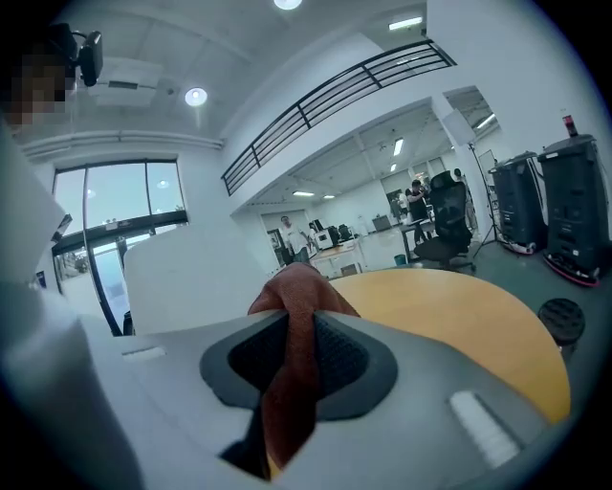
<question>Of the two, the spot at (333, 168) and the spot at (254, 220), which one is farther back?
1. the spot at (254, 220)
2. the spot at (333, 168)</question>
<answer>1.</answer>
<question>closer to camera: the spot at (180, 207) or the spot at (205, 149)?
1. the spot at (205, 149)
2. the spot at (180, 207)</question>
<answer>2.</answer>
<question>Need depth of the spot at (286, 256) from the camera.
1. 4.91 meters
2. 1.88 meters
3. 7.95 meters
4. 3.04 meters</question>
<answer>1.</answer>
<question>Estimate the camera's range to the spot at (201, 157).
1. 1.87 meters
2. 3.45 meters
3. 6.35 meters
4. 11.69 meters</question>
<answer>2.</answer>
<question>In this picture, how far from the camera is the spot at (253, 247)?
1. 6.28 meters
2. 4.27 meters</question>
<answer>2.</answer>
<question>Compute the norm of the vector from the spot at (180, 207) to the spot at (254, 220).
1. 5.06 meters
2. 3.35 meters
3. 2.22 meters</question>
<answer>3.</answer>
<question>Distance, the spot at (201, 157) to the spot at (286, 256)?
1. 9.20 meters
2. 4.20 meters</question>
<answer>2.</answer>
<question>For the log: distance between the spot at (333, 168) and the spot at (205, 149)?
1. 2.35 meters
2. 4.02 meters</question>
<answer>2.</answer>
